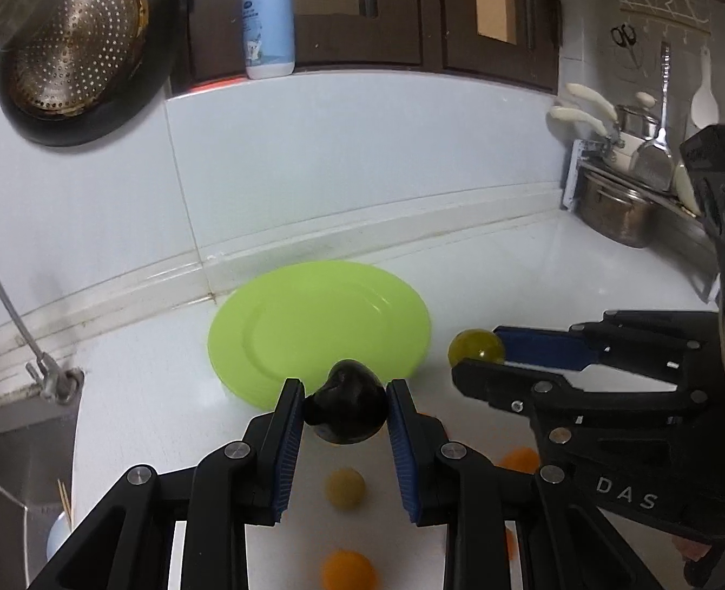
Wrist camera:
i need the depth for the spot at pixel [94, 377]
~27.3 centimeters
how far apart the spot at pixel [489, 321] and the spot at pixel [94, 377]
~44.5 centimeters
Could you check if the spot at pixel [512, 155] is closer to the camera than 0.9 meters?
yes
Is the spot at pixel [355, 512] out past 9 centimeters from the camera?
yes
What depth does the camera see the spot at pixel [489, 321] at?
~34.4 centimeters
